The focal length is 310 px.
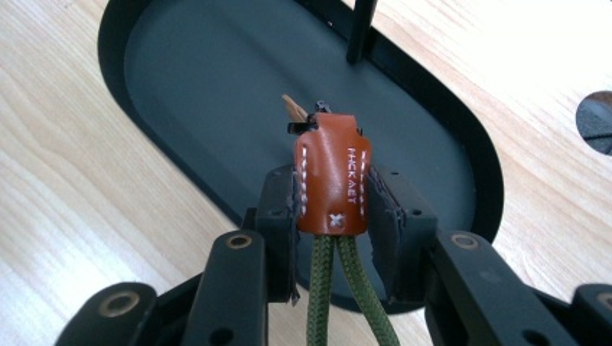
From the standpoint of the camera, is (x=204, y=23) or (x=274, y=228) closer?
(x=274, y=228)

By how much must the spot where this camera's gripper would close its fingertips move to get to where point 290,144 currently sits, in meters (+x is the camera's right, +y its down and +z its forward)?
(-0.019, -0.026, 0.111)

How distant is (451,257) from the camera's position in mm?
64

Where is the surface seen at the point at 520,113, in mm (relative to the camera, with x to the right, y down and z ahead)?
(156, -43, 226)

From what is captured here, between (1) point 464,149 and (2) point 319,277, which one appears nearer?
(2) point 319,277

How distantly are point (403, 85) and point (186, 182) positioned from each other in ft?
0.56

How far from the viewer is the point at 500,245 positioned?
8.27 inches

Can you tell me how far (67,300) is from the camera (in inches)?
8.23

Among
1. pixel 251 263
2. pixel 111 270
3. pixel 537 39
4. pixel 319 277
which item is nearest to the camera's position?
pixel 251 263

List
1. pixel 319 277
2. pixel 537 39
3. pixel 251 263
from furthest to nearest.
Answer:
pixel 537 39
pixel 319 277
pixel 251 263

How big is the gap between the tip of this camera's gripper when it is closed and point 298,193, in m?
0.02

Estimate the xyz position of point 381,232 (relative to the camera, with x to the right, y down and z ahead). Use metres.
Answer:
(0.021, 0.016, 0.086)

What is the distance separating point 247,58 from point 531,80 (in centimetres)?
21.1

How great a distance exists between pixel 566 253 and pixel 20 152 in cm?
38.9

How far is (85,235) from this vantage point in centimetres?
21.6

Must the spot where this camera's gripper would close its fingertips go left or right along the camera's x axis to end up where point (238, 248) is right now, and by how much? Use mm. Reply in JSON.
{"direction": "left", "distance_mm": 23}

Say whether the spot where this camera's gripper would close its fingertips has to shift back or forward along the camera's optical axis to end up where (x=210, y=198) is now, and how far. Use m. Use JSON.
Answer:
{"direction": "forward", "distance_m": 0.106}

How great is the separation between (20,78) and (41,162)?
70 millimetres

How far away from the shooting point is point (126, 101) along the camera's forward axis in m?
0.22

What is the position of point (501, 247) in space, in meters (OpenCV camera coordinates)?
(0.132, 0.050, 0.210)

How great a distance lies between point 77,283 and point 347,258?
0.21 meters

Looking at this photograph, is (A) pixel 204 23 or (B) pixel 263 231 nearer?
(B) pixel 263 231

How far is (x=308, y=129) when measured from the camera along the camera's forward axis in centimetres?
10.1

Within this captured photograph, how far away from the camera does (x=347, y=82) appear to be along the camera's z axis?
230 millimetres

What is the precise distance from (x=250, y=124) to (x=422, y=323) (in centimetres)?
17.8

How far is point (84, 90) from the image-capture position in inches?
9.23

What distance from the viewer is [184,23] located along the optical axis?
241 millimetres
